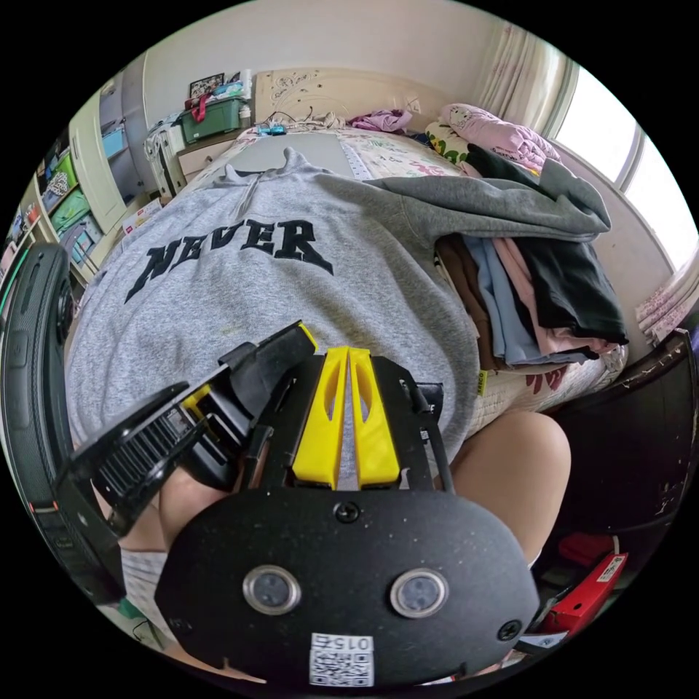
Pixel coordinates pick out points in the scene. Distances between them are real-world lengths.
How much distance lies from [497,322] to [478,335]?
0.115 feet

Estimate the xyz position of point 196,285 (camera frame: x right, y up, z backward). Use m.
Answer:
(-0.214, 0.097, -0.225)

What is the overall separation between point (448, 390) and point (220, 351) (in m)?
0.261

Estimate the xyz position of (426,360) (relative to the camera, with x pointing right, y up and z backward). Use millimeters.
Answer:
(90, -5, -237)

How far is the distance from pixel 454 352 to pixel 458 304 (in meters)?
0.065

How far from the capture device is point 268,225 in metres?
0.297

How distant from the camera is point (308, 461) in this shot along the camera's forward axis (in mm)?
62

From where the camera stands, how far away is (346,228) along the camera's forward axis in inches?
12.42

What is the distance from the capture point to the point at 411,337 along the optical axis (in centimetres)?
24.4

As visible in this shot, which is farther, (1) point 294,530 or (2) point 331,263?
(2) point 331,263

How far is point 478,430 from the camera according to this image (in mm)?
272

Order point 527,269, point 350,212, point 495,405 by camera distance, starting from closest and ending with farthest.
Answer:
point 527,269 < point 495,405 < point 350,212

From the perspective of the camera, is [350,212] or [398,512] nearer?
[398,512]

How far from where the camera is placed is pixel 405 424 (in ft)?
0.244

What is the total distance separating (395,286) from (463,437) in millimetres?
228

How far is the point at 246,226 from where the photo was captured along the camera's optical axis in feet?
0.932

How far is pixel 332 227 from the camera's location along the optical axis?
31.3cm

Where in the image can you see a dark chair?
[641,430]
